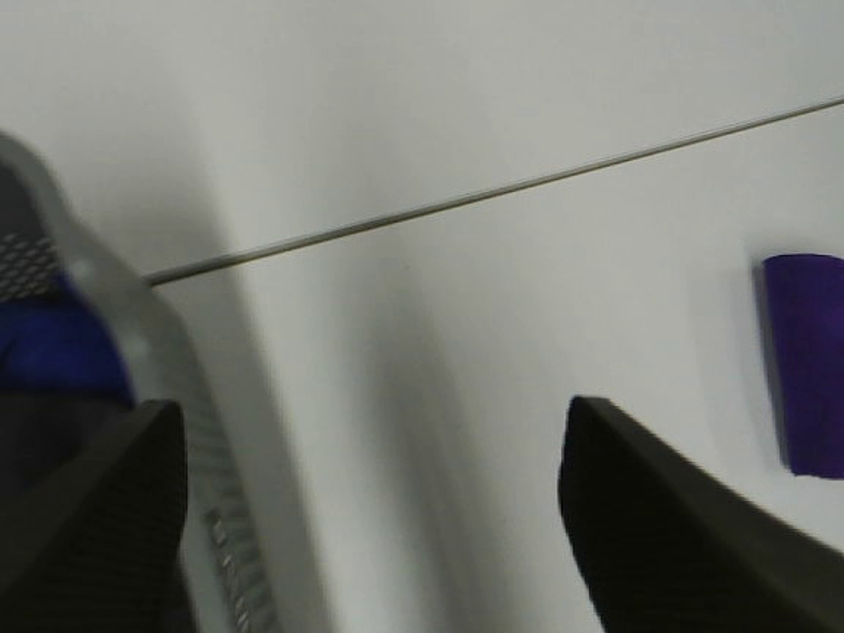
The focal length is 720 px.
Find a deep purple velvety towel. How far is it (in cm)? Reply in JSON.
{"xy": [803, 282], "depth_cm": 40.1}
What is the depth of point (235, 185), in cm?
42.2
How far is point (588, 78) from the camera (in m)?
0.477
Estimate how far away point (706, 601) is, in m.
0.075
